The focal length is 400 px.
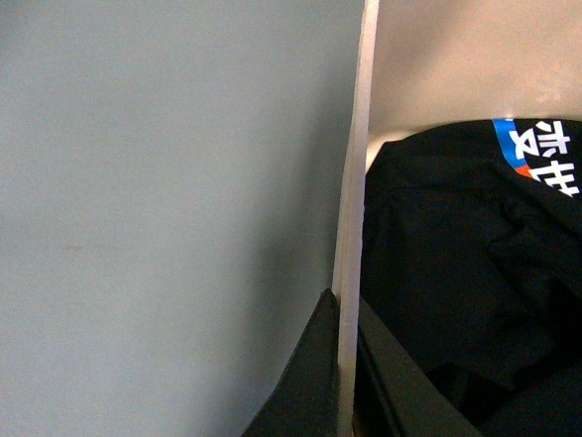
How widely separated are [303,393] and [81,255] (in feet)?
0.909

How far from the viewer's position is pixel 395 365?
71 mm

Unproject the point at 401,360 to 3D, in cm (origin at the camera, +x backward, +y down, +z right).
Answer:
(-7.2, 2.6, 2.0)

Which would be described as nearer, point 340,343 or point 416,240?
point 340,343

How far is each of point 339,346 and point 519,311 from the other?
20.4 centimetres

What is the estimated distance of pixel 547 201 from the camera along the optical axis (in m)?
0.245

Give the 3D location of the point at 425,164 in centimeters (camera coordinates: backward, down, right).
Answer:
(-25.6, -3.5, 8.7)

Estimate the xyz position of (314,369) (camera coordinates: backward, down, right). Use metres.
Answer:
(-0.069, 0.027, 0.004)

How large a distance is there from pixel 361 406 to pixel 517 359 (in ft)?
0.619

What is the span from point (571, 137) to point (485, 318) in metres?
0.137

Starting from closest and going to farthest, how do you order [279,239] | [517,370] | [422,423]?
1. [422,423]
2. [517,370]
3. [279,239]

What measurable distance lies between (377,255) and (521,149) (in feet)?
0.397

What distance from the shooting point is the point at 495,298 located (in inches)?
9.25

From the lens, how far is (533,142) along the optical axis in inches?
10.23

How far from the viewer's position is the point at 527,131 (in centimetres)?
26.2

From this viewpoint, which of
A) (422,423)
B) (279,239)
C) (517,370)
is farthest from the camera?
(279,239)

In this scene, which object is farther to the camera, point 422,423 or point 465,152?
point 465,152

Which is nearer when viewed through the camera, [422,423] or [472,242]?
[422,423]

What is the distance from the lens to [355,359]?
0.245 ft

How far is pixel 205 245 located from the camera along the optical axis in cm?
29.3

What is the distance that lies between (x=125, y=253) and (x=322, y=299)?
0.241 metres

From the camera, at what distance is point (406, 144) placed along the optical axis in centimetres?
26.7

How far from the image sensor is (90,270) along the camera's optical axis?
0.289 meters
